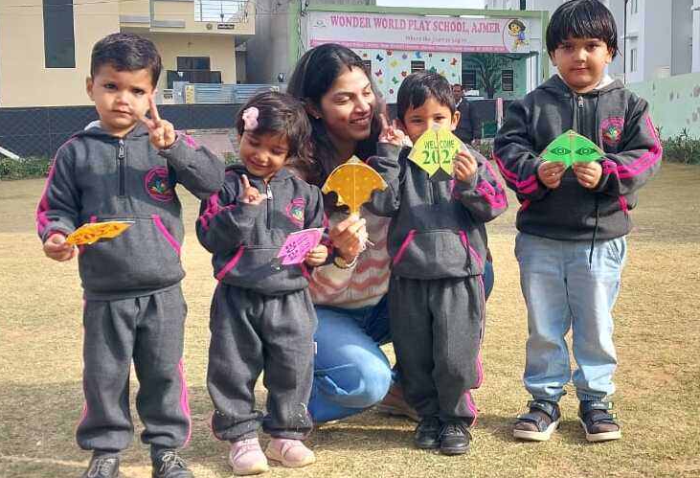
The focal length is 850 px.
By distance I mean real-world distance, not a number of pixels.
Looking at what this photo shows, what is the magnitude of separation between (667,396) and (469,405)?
0.78 m

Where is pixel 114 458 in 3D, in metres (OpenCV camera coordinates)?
(-0.60, 0.56, 2.17)

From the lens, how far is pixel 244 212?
7.20 ft

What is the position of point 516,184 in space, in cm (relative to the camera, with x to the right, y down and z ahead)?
(48, -16, 247)

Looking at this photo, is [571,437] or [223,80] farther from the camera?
[223,80]

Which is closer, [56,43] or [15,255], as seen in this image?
[15,255]

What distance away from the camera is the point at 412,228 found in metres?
2.39

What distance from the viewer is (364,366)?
247 centimetres

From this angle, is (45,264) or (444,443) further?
(45,264)

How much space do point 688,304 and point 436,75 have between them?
2.22m

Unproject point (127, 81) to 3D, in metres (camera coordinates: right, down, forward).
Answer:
(-0.56, -0.40, 2.15)

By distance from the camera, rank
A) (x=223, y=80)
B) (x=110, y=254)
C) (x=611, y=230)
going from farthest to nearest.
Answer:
1. (x=223, y=80)
2. (x=611, y=230)
3. (x=110, y=254)

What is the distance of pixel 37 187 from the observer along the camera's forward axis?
40.4 feet

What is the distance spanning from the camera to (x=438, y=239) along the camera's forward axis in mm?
2363

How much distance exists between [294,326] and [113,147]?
0.66 metres

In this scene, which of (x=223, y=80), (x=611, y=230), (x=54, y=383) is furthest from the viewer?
(x=223, y=80)

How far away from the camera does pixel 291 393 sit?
2326 millimetres

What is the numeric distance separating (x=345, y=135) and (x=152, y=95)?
0.66 metres

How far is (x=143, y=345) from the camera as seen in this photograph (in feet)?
7.20

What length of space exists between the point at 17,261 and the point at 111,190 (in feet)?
13.1

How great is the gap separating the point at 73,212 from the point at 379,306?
1015 millimetres

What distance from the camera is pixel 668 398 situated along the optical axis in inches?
108

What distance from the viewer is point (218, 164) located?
86.1 inches
